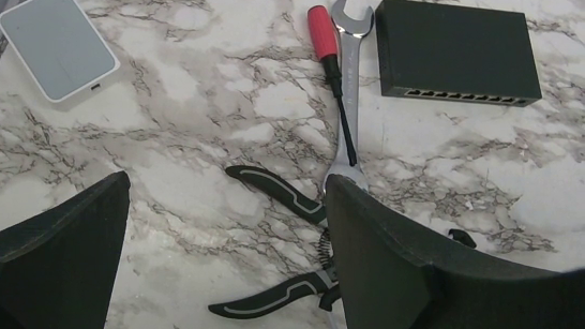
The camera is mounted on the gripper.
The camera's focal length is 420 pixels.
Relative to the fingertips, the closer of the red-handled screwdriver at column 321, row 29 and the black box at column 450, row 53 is the red-handled screwdriver.
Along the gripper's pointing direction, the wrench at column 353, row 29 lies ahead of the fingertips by twenty-eight centimetres.
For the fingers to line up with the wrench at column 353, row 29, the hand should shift twelve centimetres right.
